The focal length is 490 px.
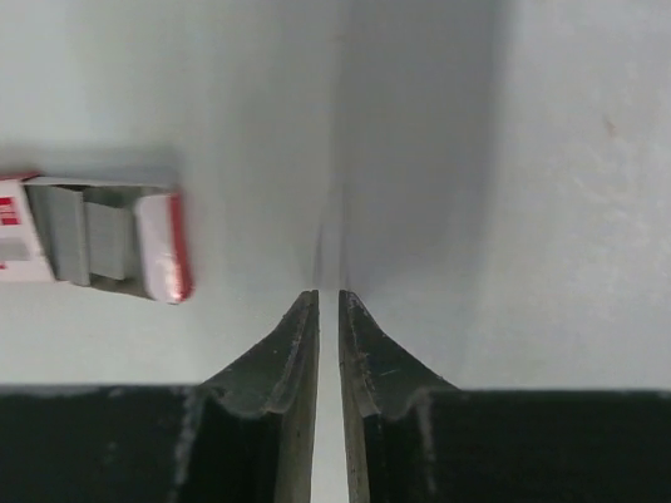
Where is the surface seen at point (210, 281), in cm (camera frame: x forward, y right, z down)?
(16.6, -4.2, 1.0)

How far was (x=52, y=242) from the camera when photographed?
0.173m

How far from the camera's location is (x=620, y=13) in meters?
0.103

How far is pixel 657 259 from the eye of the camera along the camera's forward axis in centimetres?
11.9

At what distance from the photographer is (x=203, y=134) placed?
0.146 meters

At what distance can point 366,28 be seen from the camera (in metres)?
0.120

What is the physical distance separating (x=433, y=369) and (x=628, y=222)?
0.223ft

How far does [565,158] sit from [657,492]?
10.1 centimetres

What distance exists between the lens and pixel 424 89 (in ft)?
0.398

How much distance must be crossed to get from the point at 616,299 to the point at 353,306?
0.223ft

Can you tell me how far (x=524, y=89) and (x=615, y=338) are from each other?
2.74 inches

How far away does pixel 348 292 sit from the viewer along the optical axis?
5.65 inches

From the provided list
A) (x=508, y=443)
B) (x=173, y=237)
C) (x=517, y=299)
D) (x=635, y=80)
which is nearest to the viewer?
(x=508, y=443)

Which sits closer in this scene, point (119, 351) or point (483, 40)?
point (483, 40)

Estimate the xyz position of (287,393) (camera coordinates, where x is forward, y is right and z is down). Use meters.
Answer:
(0.075, -0.007, 0.022)

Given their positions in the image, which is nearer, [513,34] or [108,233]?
[513,34]

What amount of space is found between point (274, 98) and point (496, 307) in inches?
3.34

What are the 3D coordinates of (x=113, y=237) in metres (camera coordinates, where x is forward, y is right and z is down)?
(0.165, -0.075, -0.005)

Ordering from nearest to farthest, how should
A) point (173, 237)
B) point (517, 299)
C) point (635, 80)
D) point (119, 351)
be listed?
point (635, 80)
point (517, 299)
point (173, 237)
point (119, 351)

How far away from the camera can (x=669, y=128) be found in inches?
4.26

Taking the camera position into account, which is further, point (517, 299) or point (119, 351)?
point (119, 351)

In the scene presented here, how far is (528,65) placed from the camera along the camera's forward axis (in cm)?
11.2
